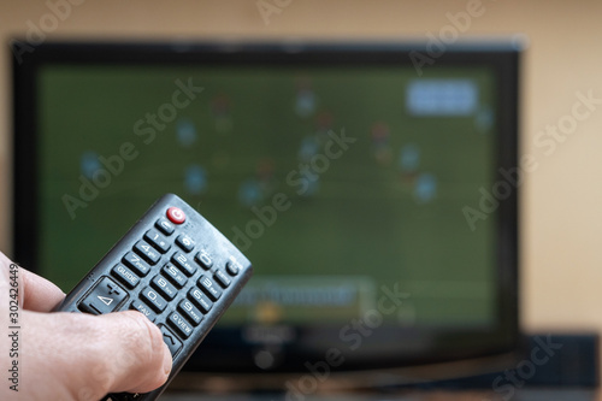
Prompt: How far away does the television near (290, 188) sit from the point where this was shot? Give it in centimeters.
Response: Approximately 175 centimeters

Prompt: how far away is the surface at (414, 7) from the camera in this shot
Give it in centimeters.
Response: Approximately 217 centimeters

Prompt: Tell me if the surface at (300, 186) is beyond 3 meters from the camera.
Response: No

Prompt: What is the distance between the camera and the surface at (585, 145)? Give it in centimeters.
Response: Approximately 217 centimeters

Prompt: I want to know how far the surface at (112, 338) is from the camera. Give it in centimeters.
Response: Approximately 107 centimeters

